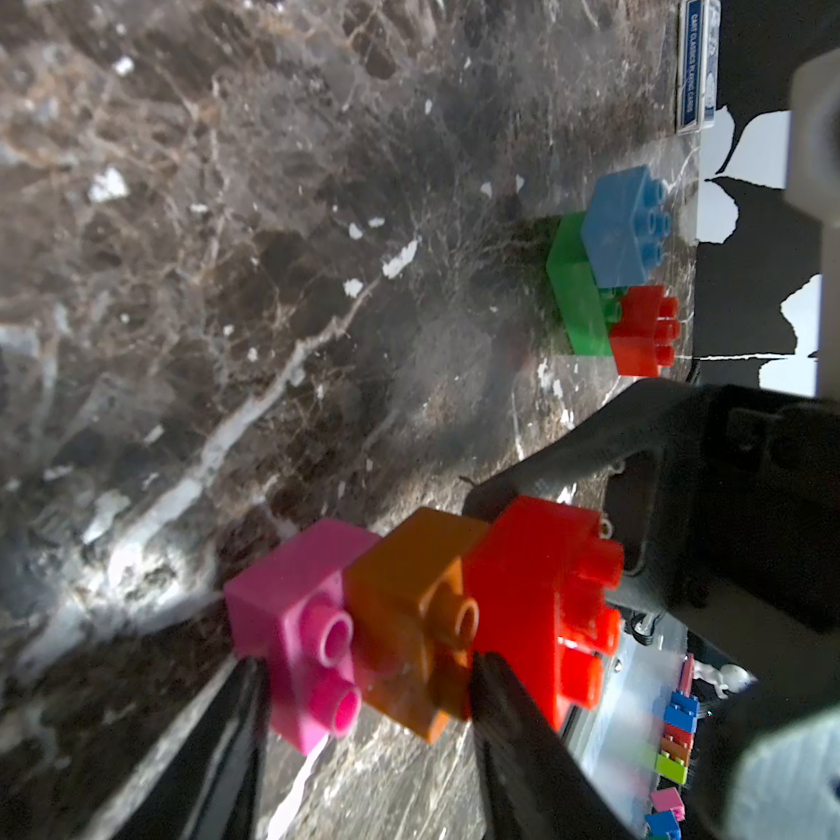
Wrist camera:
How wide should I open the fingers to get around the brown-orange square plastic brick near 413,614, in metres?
I'd put it at 0.025 metres.
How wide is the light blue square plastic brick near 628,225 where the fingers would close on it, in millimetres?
About 39 millimetres across.
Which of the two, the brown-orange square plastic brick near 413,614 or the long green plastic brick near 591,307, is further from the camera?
The long green plastic brick is farther.
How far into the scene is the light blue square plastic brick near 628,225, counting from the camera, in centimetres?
Somewhere near 18.3 centimetres.
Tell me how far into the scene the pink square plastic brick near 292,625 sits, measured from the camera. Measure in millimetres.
89 millimetres.
